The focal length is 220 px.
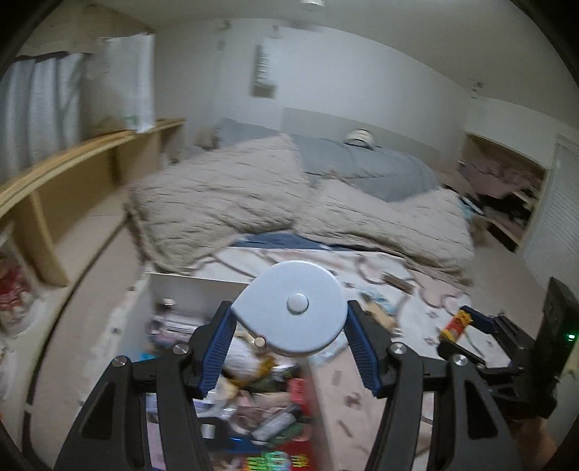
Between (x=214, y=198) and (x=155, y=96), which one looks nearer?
(x=214, y=198)

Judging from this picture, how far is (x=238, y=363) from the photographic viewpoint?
0.258 meters

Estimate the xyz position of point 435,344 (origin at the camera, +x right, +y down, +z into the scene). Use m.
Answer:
(0.348, 0.224, 0.406)

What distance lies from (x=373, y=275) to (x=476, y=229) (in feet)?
2.464

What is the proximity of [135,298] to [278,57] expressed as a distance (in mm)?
1162

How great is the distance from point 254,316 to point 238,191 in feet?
2.060

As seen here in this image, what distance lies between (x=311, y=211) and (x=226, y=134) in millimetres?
488

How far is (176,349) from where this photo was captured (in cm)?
7.1

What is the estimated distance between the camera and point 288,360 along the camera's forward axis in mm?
308

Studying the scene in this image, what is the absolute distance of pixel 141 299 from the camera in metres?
0.290

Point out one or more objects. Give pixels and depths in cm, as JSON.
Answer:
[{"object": "round tape measure", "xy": [290, 308], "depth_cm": 10.3}]

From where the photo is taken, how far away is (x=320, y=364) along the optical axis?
35.6cm

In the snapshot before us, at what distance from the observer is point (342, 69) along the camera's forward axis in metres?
0.921

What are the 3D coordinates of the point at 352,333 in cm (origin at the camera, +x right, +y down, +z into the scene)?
(3.0, 4.0, 9.6)

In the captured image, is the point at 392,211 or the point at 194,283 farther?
the point at 392,211

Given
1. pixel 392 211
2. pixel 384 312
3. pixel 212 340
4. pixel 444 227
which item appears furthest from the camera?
pixel 392 211

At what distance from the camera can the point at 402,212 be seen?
2.601 feet

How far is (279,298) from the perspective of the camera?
0.108 m
